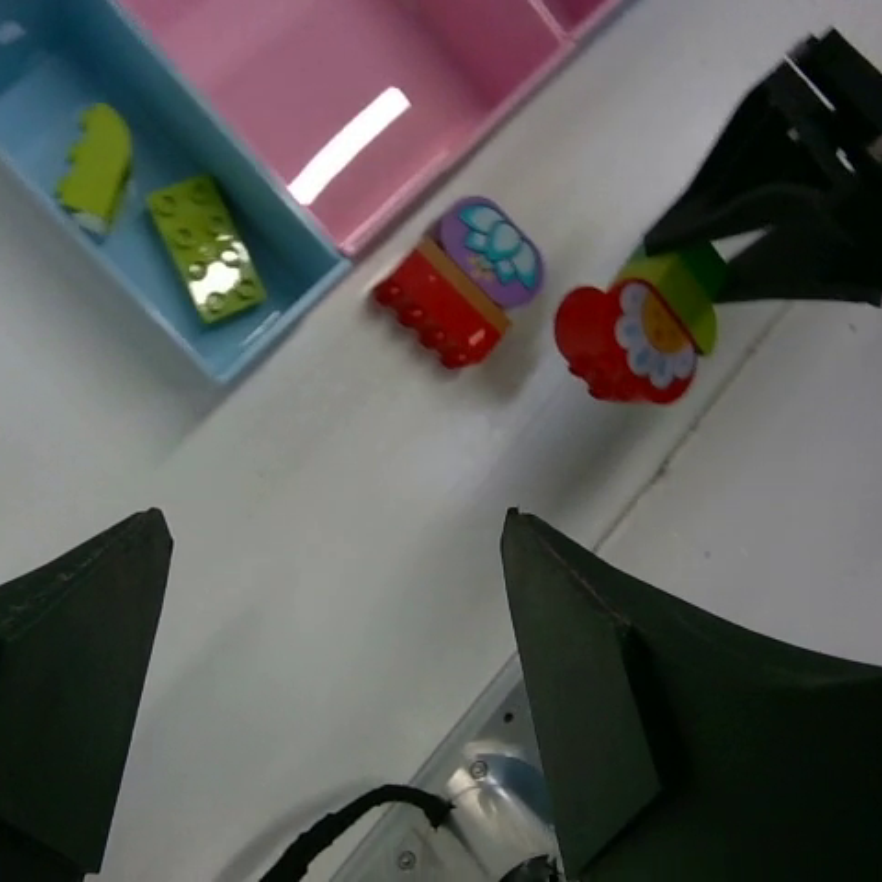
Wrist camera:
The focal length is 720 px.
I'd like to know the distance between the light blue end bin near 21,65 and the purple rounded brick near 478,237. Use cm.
Roughly 22.3 cm in a straight line.
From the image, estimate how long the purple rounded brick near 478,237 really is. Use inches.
2.4 in end to end.
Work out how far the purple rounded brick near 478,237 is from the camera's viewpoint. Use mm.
I'd estimate 358 mm.
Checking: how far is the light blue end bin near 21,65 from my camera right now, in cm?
31.6 cm.
